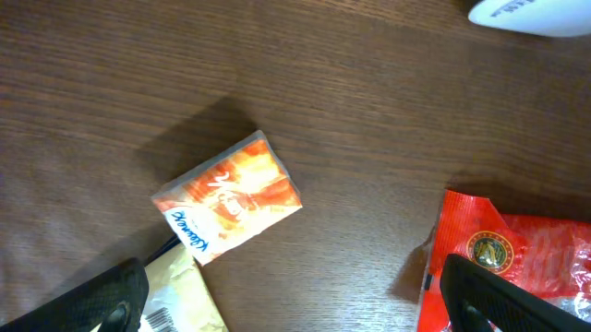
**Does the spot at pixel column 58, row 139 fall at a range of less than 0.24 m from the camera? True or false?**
true

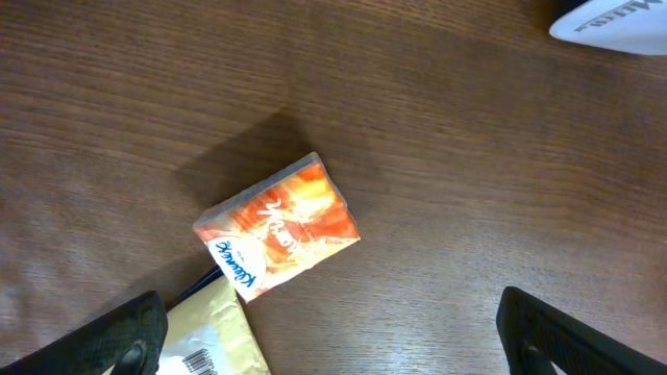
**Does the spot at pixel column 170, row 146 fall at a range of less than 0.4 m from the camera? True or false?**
true

